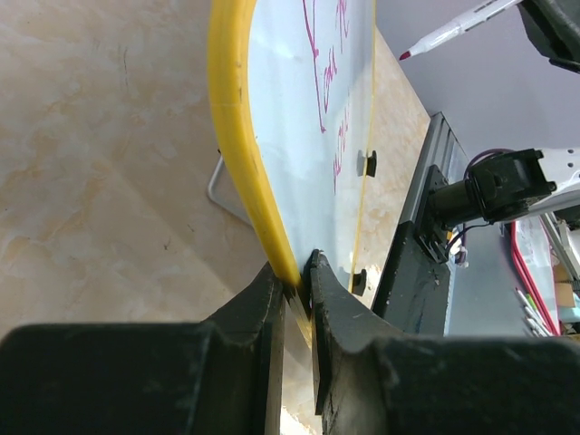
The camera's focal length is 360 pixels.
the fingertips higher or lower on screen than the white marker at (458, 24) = lower
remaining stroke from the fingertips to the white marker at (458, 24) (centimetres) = 12.9
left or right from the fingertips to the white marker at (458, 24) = right
